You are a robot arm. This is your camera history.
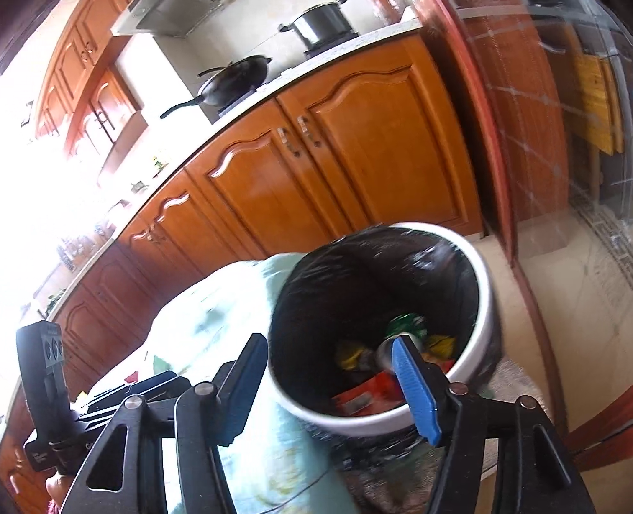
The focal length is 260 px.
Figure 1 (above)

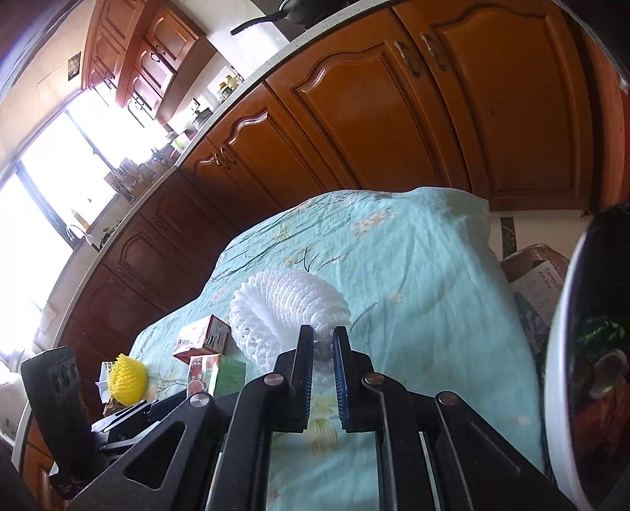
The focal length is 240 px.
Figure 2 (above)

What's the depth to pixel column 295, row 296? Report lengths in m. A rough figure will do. Approx. 0.13 meters
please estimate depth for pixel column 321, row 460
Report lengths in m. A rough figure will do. Approx. 0.12 meters
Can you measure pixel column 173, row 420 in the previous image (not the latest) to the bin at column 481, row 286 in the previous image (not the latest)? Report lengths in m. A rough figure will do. Approx. 0.18 meters
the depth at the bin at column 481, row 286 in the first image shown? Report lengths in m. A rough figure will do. Approx. 0.15 meters
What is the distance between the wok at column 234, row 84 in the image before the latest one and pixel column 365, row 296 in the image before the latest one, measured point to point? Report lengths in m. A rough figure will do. Approx. 0.95 meters
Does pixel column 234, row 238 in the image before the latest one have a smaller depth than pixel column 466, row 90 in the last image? No
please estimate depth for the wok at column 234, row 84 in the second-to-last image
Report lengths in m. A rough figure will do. Approx. 0.80 meters
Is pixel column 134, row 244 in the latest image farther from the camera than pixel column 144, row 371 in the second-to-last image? Yes
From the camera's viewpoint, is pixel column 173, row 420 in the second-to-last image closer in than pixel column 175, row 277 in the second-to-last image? Yes
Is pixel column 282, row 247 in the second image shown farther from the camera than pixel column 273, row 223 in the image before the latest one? No
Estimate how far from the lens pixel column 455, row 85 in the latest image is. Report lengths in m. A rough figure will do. Approx. 0.38 meters
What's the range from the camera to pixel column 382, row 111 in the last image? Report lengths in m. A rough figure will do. Approx. 0.54 meters
